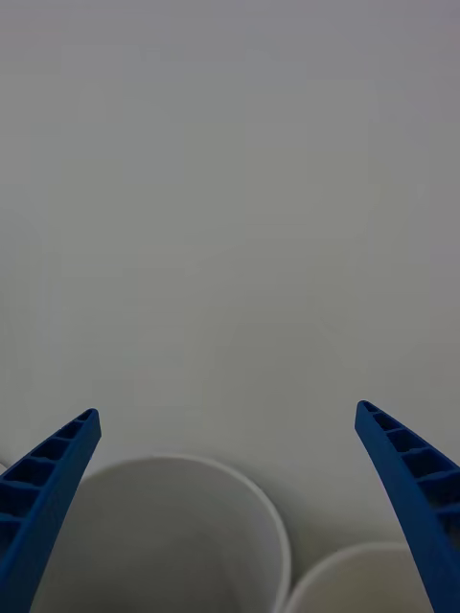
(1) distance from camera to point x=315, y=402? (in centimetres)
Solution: 33.1 centimetres or so.
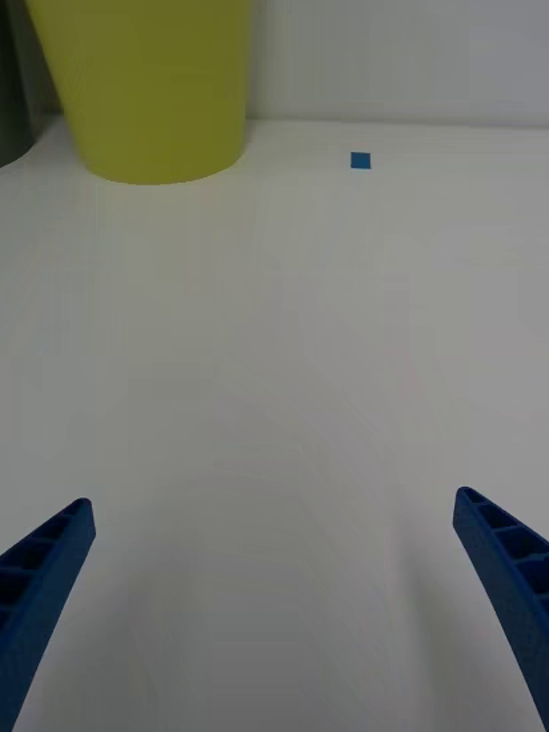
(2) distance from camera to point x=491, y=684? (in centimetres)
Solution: 17.6 centimetres or so.
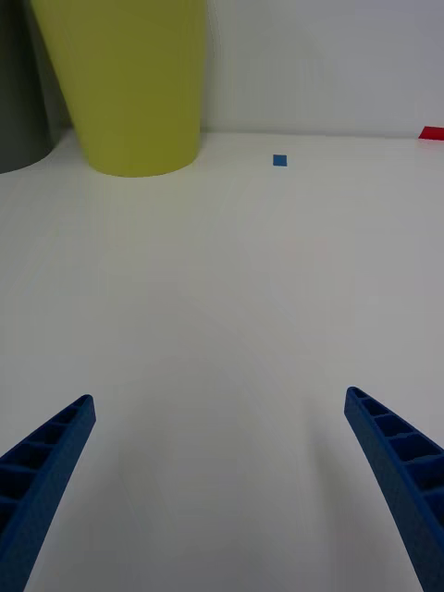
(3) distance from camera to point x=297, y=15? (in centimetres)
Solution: 46.8 centimetres or so.
